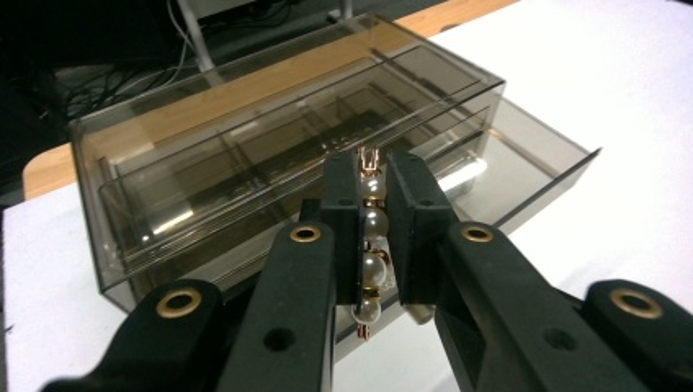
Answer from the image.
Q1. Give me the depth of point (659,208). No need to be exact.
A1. Depth: 28 cm.

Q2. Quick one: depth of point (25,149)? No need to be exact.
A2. Estimated at 125 cm.

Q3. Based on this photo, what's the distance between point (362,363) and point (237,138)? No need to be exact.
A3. That's roughly 18 cm.

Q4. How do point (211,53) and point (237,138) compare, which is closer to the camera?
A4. Pretty sure it's point (237,138).

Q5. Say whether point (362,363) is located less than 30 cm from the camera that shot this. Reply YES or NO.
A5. YES

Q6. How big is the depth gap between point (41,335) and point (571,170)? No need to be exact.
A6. About 7 cm.

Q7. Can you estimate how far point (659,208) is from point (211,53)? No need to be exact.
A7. They're about 184 cm apart.

